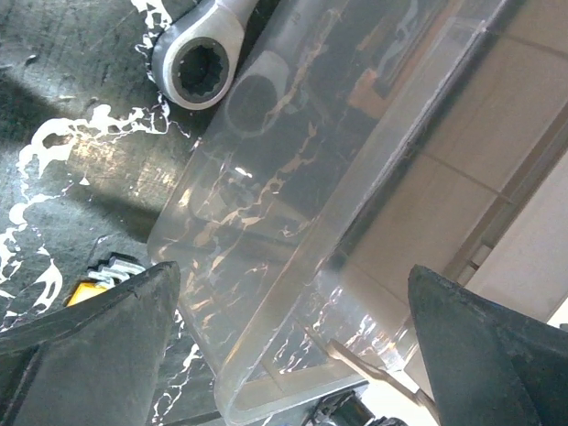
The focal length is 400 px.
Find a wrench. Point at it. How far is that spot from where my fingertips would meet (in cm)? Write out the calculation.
Where the fingertips would meet: pixel (291, 271), depth: about 14.9 cm
Wrench: pixel (195, 54), depth: about 17.3 cm
Ahead = object depth - fingertip depth = 17.3 - 14.9 = 2.4 cm
Right of the fingertips: about -4.3 cm
Down from the fingertips: about -9.2 cm
Distance = sqrt(ahead^2 + right^2 + down^2) = sqrt(2.4^2 + (-4.3)^2 + (-9.2)^2) = 10.4 cm
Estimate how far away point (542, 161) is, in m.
0.29
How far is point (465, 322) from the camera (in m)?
0.10
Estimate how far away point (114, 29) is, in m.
0.15
